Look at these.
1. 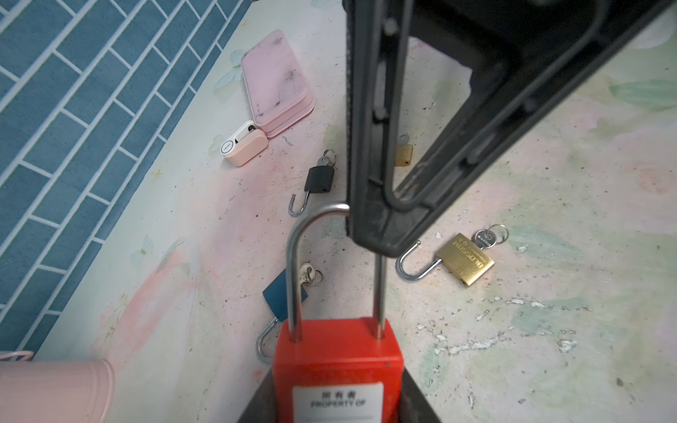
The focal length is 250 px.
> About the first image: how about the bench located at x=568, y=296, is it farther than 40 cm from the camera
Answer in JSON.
{"answer": false}
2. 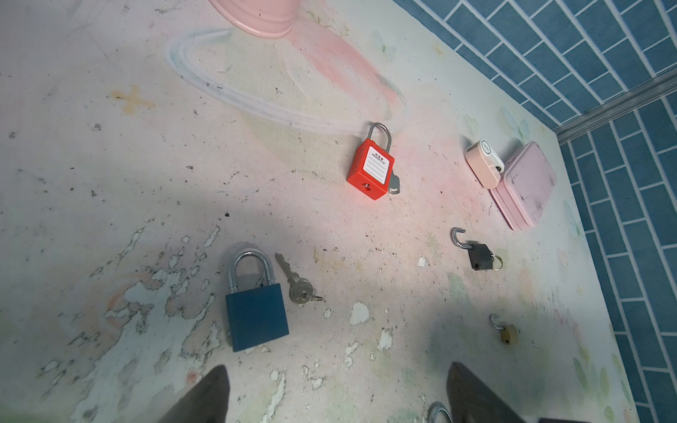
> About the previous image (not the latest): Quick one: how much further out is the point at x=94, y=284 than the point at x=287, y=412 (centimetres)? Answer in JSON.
{"answer_cm": 31.9}
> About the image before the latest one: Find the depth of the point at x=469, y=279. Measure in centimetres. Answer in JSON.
{"answer_cm": 19.6}
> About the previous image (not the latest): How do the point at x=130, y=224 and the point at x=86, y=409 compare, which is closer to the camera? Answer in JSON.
{"answer": "point at x=86, y=409"}
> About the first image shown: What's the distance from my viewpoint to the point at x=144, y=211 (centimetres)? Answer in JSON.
{"answer_cm": 42.4}
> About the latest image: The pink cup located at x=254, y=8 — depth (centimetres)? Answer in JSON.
{"answer_cm": 24.0}
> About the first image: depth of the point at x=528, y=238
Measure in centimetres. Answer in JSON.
{"answer_cm": 20.2}
